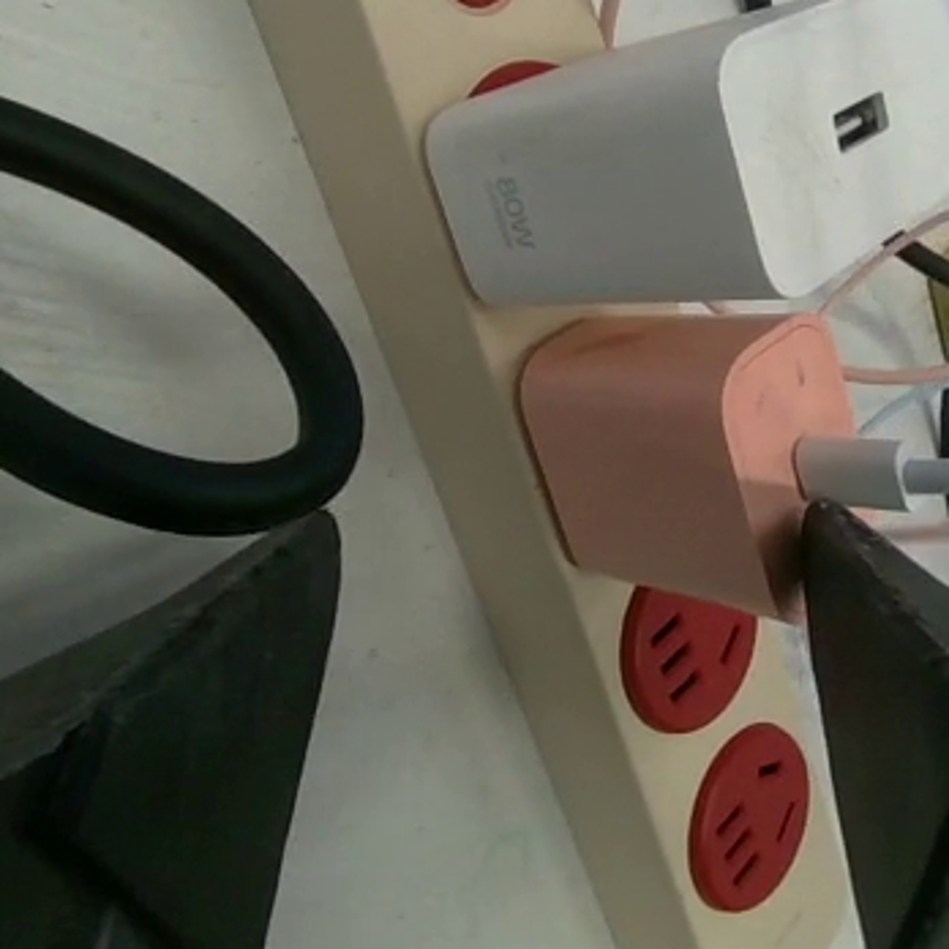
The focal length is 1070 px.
If this picture were rotated 90 degrees clockwise, which of the white charger at 734,159 or the beige power strip at 388,1 would be further left?
The white charger.
Is the claim 'the white charger at 734,159 is not on the right side of the photo' correct?
No.
